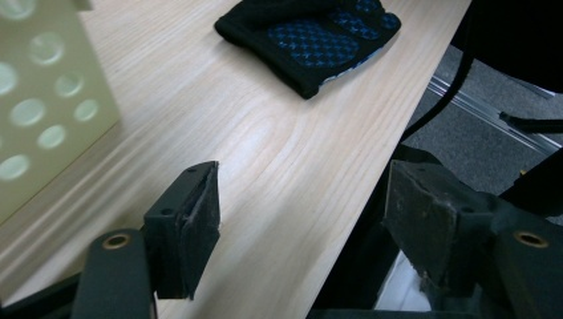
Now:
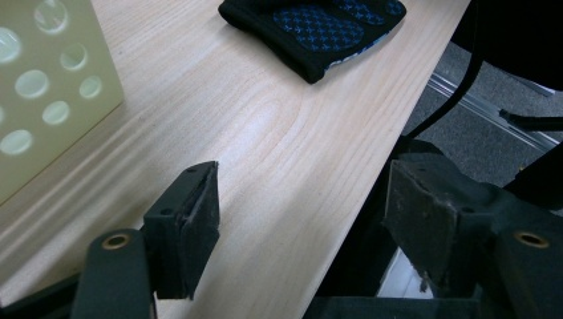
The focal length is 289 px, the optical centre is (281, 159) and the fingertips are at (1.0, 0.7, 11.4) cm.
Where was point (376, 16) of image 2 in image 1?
[371, 30]
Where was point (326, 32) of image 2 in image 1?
[321, 48]
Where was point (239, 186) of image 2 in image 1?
[234, 205]
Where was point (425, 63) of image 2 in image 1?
[420, 76]
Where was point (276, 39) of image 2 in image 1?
[271, 56]
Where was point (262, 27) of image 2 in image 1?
[257, 44]
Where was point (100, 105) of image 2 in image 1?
[95, 126]
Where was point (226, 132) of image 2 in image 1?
[221, 149]
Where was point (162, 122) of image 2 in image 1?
[158, 141]
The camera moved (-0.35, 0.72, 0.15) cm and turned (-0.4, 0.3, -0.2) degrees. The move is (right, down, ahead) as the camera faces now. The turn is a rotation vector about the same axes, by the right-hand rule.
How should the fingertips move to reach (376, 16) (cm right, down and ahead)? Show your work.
Match in image 1: (371, 30)
Lens distortion: small
Without the rotation = (371, 30) rotated by (0.4, -0.3, 0.2) degrees = (370, 28)
Shift in y = 28 − 16 = 12 px
Pixels from centre = 28 − 159 = -131 px
Depth = (focal length × move down − pixels from centre × move ahead) ÷ shift = (289 × 0.72 − (-131) × 0.15) ÷ 12 = (208.08 − (-19.65)) ÷ 12 = 227.73 ÷ 12 = 19.0 cm
Right of the camera = (x − centre x) × depth ÷ focal length = (376 − 281) × 19.0 ÷ 289 = 6.2 cm
Down from the camera = (y − centre y) × depth ÷ focal length = (16 − 159) × 19.0 ÷ 289 = -9.4 cm
From the fingertips = (right, down, depth) − fingertips = (6.2, -9.4, 19.0) − (1.0, 0.7, 11.4) = (5.2, -10.1, 7.6) cm
Between the fingers? no
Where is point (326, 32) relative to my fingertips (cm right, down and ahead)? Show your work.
Match in image 1: (321, 48)
Lens distortion: small
Without the rotation = (321, 48) rotated by (0.4, -0.3, 0.2) degrees = (320, 46)
Shift in y = 46 − 32 = 14 px
Pixels from centre = 46 − 159 = -113 px
Depth = (focal length × move down − pixels from centre × move ahead) ÷ shift = (289 × 0.72 − (-113) × 0.15) ÷ 14 = (208.08 − (-16.95)) ÷ 14 = 225.03 ÷ 14 = 16.1 cm
Right of the camera = (x − centre x) × depth ÷ focal length = (326 − 281) × 16.1 ÷ 289 = 2.5 cm
Down from the camera = (y − centre y) × depth ÷ focal length = (32 − 159) × 16.1 ÷ 289 = -7.1 cm
From the fingertips = (right, down, depth) − fingertips = (2.5, -7.1, 16.1) − (1.0, 0.7, 11.4) = (1.5, -7.8, 4.7) cm
Between the fingers? no
